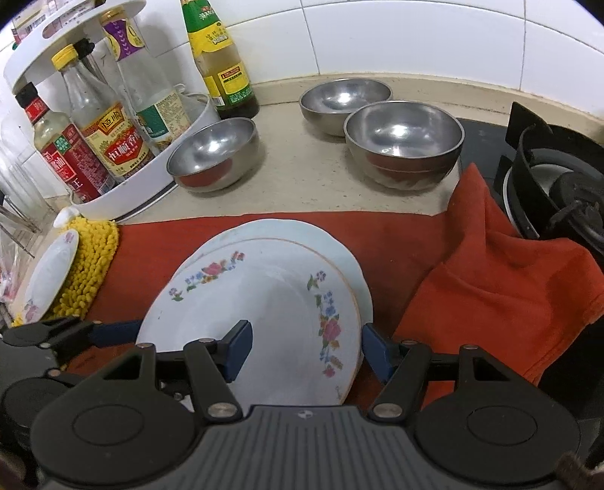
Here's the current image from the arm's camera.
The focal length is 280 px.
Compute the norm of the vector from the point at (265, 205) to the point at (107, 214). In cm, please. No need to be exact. 24
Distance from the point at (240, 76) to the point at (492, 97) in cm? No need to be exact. 39
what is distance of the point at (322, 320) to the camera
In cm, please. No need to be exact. 15
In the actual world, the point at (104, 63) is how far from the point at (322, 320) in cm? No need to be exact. 48
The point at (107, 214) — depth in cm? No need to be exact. 32
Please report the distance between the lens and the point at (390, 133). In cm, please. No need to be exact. 26
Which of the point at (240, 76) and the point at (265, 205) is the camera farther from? point at (240, 76)
